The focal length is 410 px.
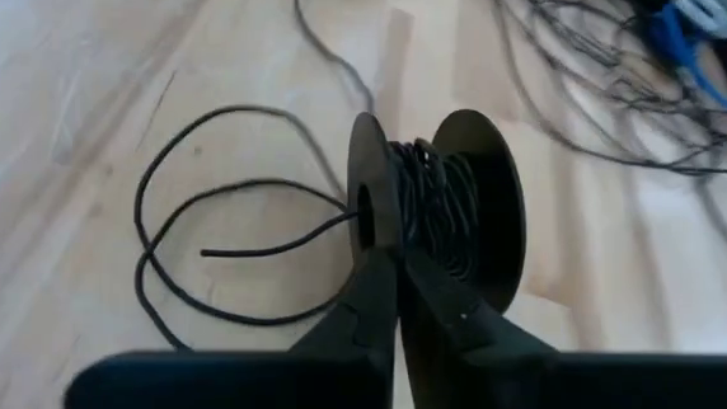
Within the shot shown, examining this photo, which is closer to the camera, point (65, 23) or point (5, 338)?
point (5, 338)

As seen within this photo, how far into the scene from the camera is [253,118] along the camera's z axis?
0.584 feet

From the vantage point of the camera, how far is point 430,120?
0.707 feet

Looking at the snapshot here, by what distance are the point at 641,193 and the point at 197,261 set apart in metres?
0.251

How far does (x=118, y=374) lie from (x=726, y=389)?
0.165 ft

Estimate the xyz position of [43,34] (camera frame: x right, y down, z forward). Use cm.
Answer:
(-13.0, -6.9, 16.1)

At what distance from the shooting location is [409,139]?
204 millimetres

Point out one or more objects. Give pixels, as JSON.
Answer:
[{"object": "cords", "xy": [237, 253]}]

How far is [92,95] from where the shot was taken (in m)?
0.157

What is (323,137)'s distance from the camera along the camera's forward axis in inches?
7.35

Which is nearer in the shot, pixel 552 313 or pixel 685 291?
pixel 552 313

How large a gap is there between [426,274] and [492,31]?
0.241 m

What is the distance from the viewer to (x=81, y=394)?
0.112ft

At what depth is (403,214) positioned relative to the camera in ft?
0.386

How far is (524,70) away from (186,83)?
205 mm

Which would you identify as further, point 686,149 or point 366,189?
point 686,149

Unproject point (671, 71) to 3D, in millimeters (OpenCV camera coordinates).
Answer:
(253, -109, 335)

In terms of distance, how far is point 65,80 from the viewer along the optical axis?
6.14 inches
